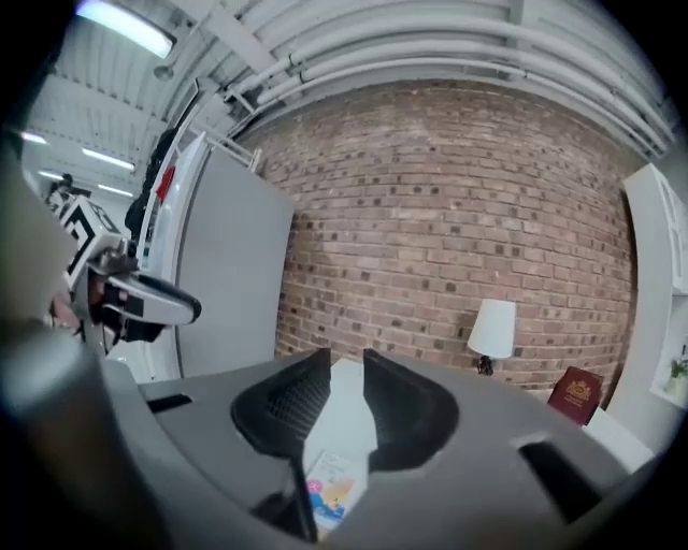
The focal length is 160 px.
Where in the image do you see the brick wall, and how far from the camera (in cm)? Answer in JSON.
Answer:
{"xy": [452, 216], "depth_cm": 59.5}

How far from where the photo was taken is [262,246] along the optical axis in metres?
0.671

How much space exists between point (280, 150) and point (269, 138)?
0.338 m

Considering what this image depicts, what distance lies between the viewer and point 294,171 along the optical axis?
958 mm

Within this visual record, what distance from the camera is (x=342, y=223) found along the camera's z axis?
787 millimetres

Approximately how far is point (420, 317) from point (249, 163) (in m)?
1.521

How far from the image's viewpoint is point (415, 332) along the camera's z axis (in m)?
0.616

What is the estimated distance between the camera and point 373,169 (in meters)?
0.746

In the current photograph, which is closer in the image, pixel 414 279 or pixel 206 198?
pixel 206 198

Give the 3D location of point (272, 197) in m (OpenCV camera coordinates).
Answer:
(-0.340, -0.331, 0.673)

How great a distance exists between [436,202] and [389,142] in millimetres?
433

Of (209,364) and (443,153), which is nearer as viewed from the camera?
(209,364)

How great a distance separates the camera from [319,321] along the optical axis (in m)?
0.788

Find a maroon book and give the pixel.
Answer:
(575, 396)

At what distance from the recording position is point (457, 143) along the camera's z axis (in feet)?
1.925

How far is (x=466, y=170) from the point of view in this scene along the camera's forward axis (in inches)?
22.55

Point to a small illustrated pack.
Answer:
(328,493)

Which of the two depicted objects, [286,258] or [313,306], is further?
[286,258]

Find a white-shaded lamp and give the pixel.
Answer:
(493, 334)

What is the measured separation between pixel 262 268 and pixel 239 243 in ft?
0.544

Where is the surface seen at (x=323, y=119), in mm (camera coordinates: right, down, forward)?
(-170, -1086, 924)
